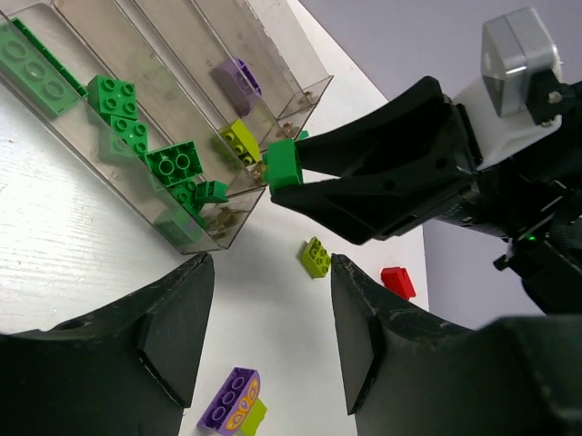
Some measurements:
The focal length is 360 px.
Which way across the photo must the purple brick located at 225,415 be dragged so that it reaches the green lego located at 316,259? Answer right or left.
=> right
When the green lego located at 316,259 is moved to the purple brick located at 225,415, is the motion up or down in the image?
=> down
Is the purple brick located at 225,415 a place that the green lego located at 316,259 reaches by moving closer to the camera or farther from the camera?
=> closer
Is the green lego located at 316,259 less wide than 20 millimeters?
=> no
